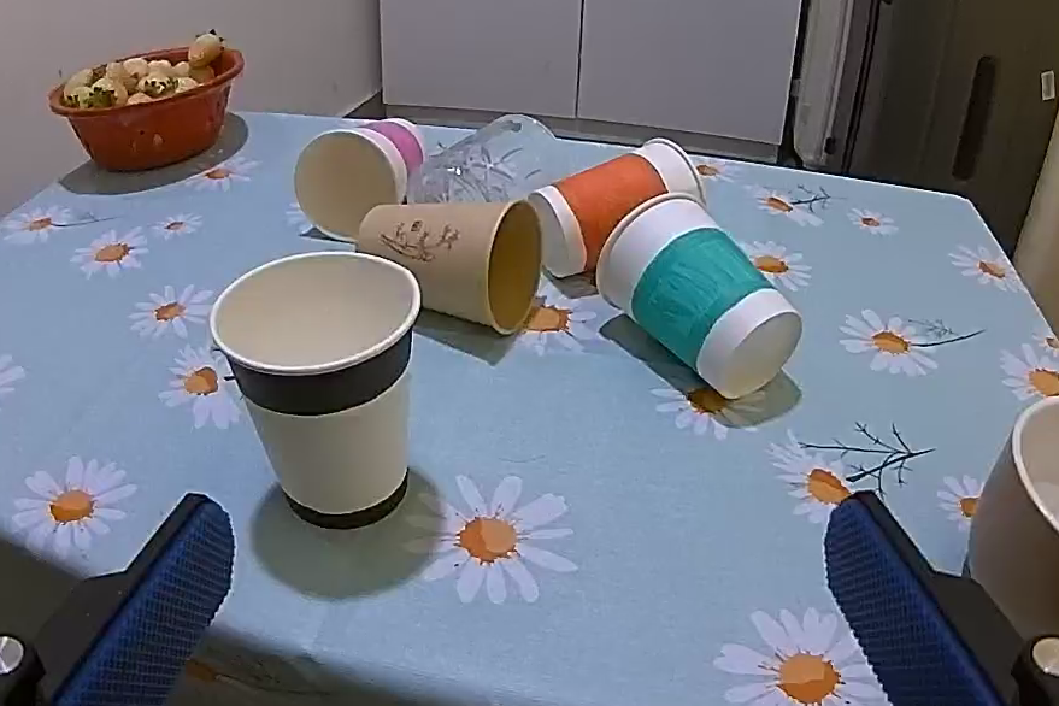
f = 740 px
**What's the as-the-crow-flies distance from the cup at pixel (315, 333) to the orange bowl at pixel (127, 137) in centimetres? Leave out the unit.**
38.8

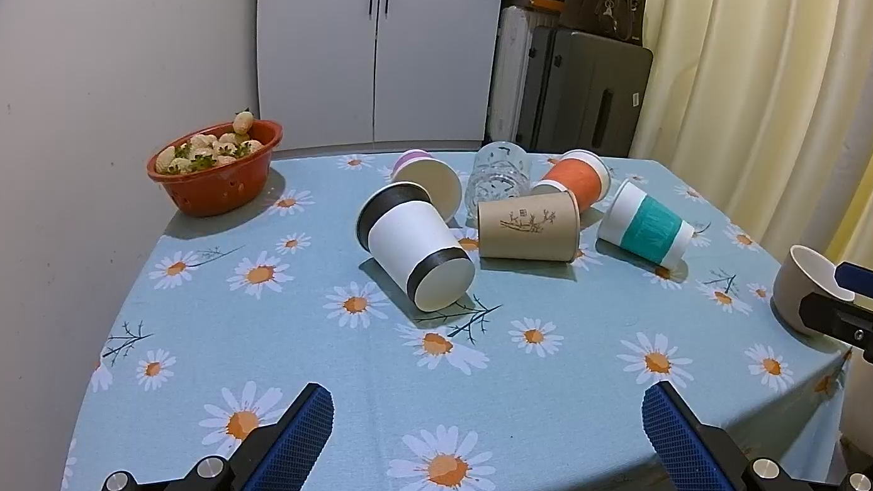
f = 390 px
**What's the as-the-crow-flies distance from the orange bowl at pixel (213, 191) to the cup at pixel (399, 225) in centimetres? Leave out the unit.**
24.5

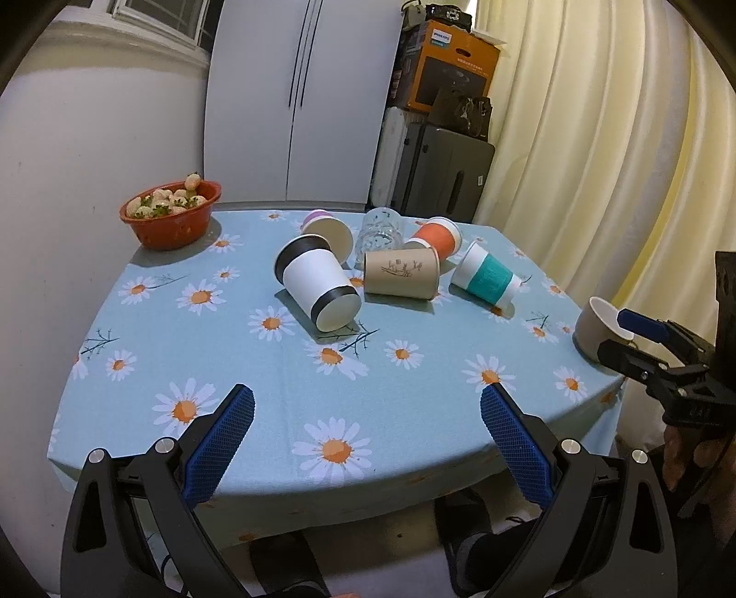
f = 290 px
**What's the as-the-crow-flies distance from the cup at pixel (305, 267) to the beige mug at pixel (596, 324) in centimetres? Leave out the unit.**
39.7

